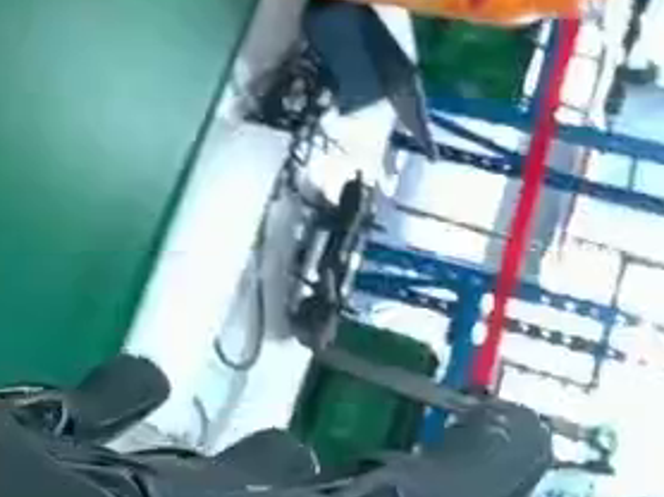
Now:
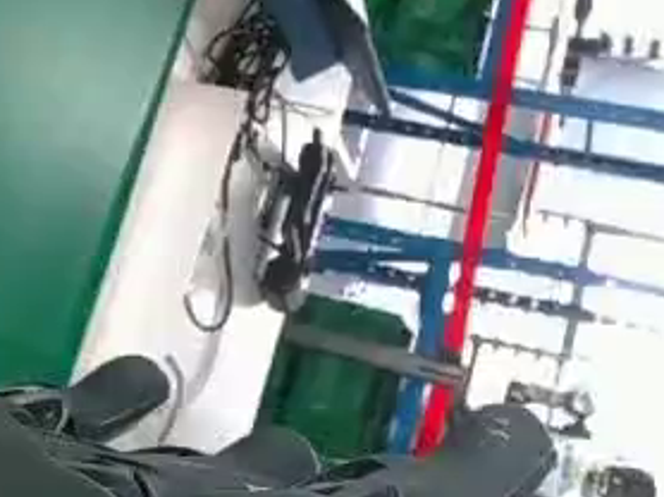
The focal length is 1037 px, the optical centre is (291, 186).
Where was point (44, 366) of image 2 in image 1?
hidden
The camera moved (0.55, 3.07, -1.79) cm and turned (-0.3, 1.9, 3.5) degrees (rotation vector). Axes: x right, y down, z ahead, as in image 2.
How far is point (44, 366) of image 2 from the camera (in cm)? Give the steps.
Match in image 1: hidden, so can't triangulate
Depth ≈ 72.9 cm
